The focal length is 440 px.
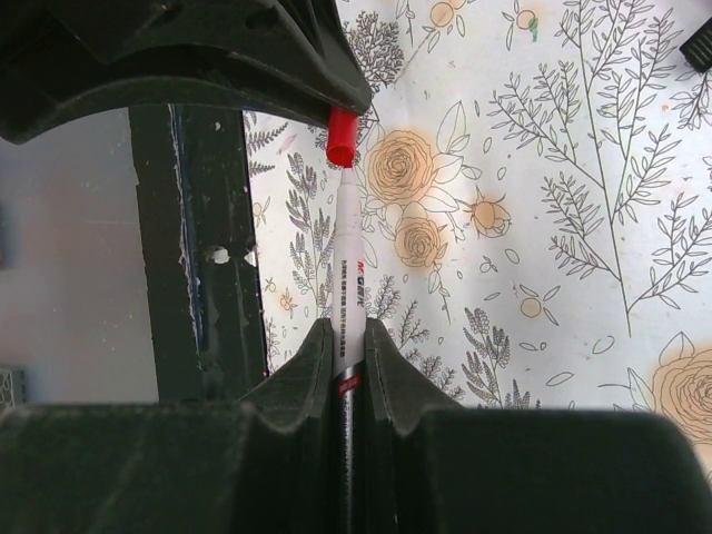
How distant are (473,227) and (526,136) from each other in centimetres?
4.8

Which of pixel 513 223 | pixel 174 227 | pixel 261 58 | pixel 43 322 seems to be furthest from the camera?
pixel 43 322

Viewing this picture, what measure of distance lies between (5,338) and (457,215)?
1.790 feet

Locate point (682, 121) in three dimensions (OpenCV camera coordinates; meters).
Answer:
(0.129, -0.059, 0.170)

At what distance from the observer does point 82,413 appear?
0.036 meters

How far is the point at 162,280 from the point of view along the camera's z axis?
34.1 cm

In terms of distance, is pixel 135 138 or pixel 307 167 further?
pixel 135 138

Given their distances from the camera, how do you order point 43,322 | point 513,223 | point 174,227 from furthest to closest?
point 43,322, point 174,227, point 513,223

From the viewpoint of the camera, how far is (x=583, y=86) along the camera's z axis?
0.187 meters

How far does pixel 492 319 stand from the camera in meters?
0.214

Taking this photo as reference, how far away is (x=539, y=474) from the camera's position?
0.034 metres

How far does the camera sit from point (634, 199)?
7.09 inches

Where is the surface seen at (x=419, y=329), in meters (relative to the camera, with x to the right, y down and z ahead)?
(0.034, 0.031, 0.233)

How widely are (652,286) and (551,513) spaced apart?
0.181m

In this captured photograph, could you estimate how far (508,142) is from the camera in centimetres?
20.4

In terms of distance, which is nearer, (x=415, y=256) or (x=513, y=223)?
(x=513, y=223)

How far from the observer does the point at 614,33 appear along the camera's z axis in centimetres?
18.0

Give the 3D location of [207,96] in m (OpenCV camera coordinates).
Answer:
(-0.045, -0.053, 0.131)

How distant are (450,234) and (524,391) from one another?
8.4cm

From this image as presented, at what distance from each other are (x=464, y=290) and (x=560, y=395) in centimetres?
6.5

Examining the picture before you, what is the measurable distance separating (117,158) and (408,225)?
10.72 inches

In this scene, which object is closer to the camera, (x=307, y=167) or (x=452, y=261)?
(x=452, y=261)

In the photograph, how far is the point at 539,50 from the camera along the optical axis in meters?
0.195
